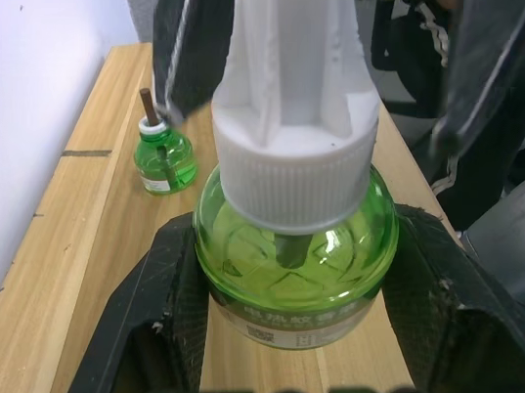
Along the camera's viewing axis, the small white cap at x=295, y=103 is fifty-eight millimetres out.
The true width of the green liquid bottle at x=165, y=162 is forty-two millimetres.
